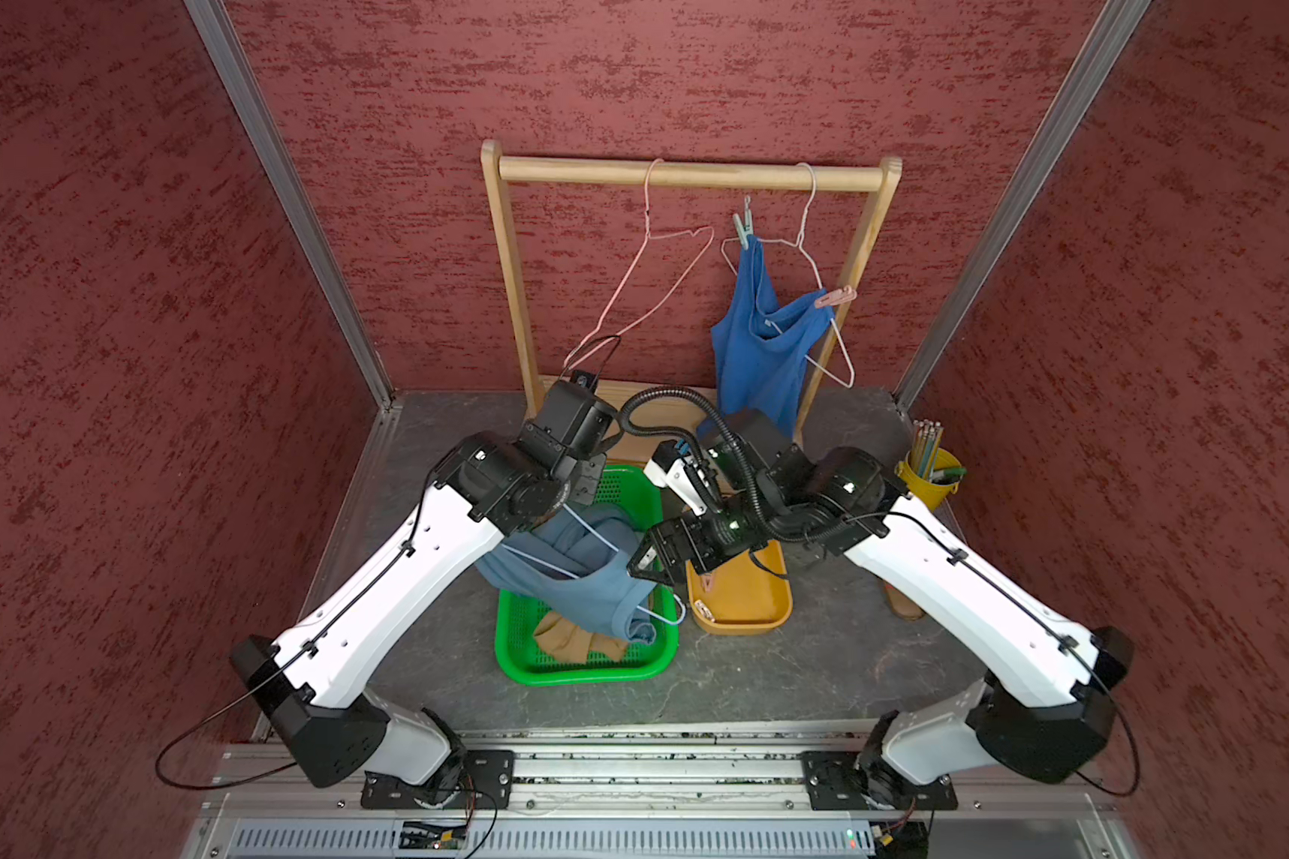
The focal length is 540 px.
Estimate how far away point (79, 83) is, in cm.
56.3
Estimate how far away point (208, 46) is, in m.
0.731
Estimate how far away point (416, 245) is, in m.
0.984
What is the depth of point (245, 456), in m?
0.808
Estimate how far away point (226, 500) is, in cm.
77.3
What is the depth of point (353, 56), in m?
0.761
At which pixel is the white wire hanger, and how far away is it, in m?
(850, 384), 0.744 m
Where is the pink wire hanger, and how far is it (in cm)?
(709, 229), 94.6 cm
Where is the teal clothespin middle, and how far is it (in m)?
(745, 232), 0.867 m
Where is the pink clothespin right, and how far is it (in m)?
(843, 295), 0.729 m
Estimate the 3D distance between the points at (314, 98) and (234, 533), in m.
0.651
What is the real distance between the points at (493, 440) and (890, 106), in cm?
78.4
